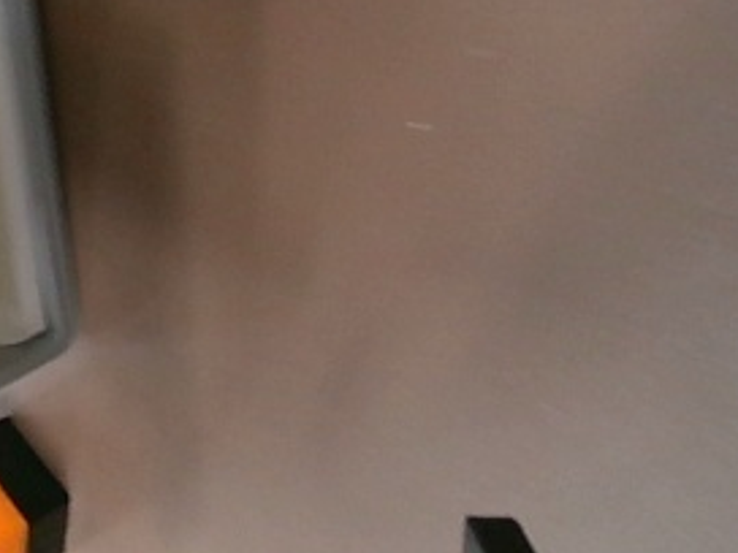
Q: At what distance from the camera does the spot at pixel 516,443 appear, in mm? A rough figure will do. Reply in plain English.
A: From the viewpoint of this photo, the spot at pixel 516,443 is 353 millimeters away.
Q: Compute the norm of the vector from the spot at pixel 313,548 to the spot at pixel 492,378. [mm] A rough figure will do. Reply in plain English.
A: The Euclidean distance from the spot at pixel 313,548 to the spot at pixel 492,378 measures 157 millimeters.
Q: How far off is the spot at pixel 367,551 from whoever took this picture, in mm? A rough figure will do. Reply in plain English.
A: The photo places the spot at pixel 367,551 at a depth of 436 millimeters.
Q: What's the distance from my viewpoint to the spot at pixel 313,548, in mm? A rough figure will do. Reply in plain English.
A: Relative to the camera, the spot at pixel 313,548 sits at a depth of 464 millimeters.
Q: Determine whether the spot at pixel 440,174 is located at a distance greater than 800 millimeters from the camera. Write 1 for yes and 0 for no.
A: 0
